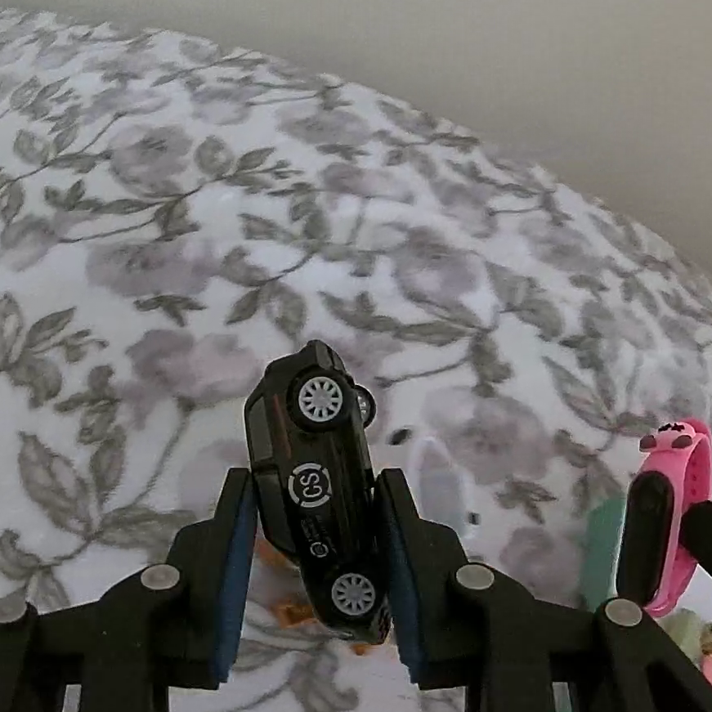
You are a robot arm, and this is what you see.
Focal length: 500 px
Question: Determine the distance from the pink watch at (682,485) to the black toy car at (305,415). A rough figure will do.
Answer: Approximately 5 inches.

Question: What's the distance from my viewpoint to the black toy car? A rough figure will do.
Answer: 4 inches or so.

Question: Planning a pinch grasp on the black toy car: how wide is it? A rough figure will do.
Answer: 1 inch

